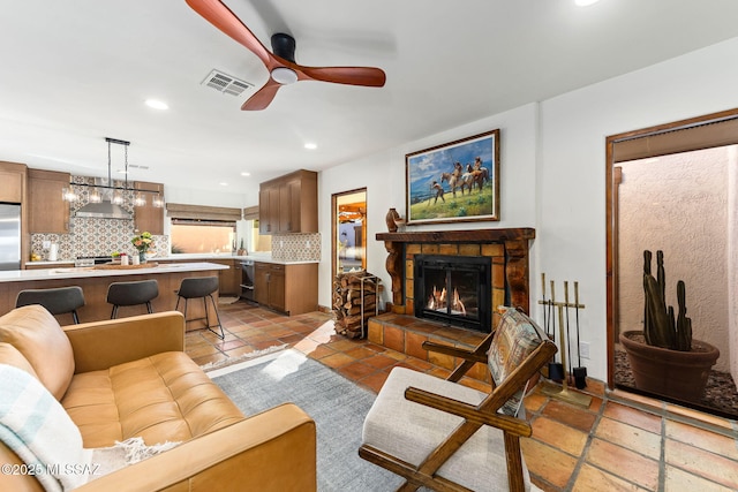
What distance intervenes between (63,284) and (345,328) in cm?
308

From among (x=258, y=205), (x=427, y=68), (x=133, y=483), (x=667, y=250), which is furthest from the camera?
(x=258, y=205)

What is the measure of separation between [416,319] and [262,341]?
1886 millimetres

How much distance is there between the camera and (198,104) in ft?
9.05

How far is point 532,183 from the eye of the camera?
9.15ft

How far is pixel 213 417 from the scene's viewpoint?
4.27 feet

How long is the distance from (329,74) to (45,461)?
202cm

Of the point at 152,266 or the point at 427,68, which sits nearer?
the point at 427,68

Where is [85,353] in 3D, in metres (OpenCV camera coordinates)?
(-1.76, 0.67, 1.90)

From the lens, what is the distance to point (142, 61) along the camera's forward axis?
2.11 metres

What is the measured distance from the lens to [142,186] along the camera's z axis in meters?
6.17

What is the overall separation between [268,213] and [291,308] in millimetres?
1997

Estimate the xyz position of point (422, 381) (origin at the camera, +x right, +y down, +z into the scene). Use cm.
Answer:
(29, 75, 167)

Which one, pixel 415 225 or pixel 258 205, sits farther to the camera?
pixel 258 205

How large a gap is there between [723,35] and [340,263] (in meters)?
4.47

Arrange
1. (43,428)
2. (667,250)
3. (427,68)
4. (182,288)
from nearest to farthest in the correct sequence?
(43,428)
(427,68)
(667,250)
(182,288)

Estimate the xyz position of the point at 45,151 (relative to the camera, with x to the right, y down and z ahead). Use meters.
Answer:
(-4.39, -1.28, 4.13)

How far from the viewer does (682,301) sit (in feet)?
8.23

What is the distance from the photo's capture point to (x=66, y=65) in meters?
2.15

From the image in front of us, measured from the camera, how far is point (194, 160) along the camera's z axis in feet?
15.2

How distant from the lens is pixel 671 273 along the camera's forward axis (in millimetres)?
2607

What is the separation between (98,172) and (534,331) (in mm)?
7015

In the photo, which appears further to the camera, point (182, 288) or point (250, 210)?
point (250, 210)
